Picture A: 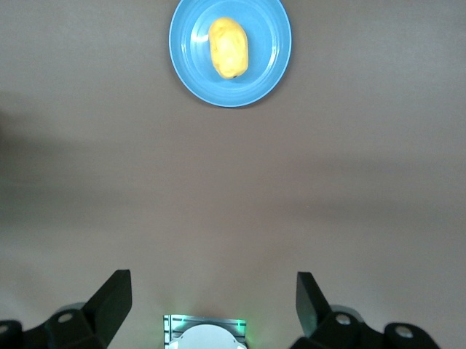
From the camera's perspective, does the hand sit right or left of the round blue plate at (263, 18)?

Left

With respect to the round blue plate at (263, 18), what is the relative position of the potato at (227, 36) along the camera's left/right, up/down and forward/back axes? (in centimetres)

Left by 5.7 cm, then down by 4.4 cm, then back by 2.9 cm

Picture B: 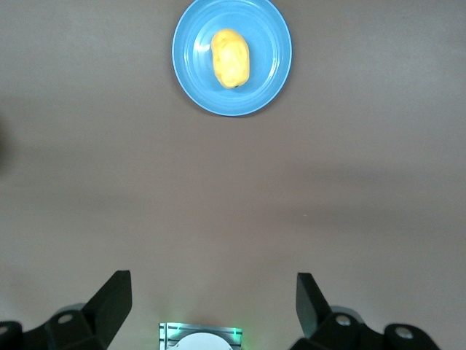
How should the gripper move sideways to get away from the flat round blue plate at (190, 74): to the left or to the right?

Right

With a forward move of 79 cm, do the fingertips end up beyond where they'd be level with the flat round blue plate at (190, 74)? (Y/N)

Y

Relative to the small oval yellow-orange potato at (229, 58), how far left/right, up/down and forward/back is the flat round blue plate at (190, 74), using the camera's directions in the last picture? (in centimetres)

Left by 6.8 cm, then down by 0.7 cm, then forward by 4.6 cm

